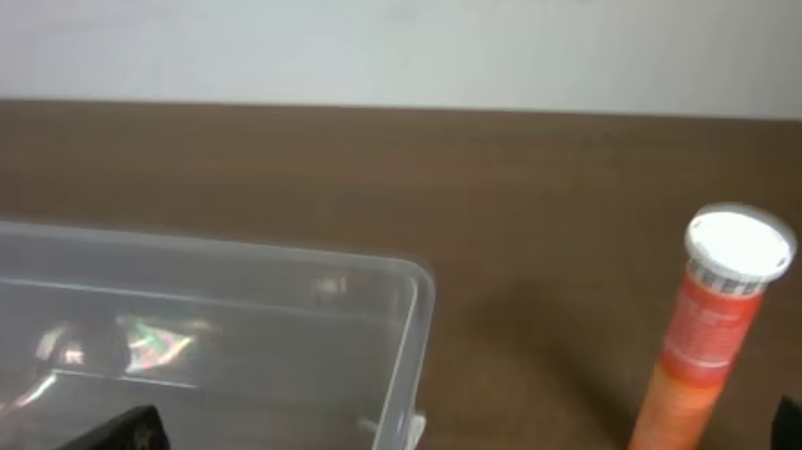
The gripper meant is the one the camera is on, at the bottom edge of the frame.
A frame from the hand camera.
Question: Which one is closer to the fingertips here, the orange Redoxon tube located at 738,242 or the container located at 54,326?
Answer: The orange Redoxon tube.

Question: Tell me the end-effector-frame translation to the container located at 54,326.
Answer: 21.0 cm left; 10.6 cm down; 18.4 cm forward.

